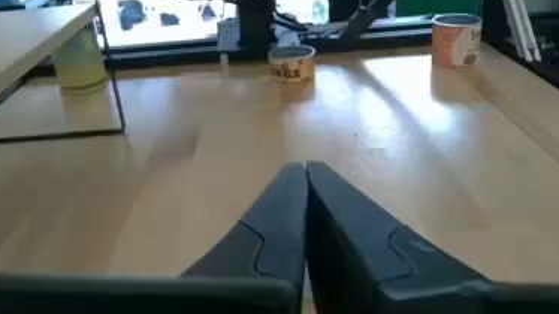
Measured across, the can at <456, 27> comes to 61 millimeters.
